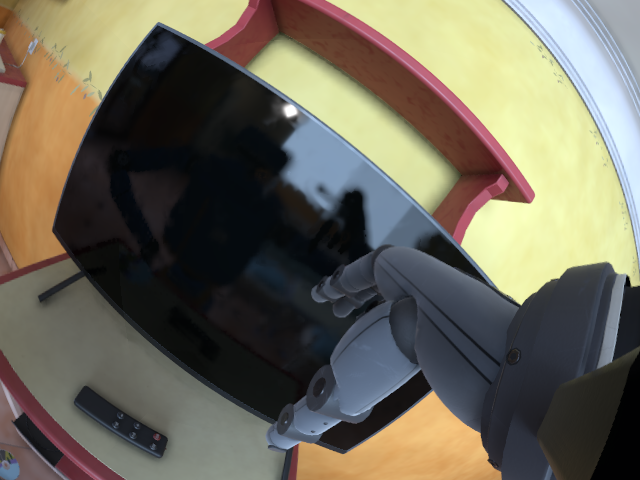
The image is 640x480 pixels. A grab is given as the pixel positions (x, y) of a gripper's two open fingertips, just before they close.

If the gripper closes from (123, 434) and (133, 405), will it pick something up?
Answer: No

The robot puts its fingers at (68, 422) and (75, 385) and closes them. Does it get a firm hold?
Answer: No

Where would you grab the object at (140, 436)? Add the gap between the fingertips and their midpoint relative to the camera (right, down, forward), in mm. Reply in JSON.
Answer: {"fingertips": [[112, 440], [127, 410]], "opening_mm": 66, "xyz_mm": [-304, 282, 231]}

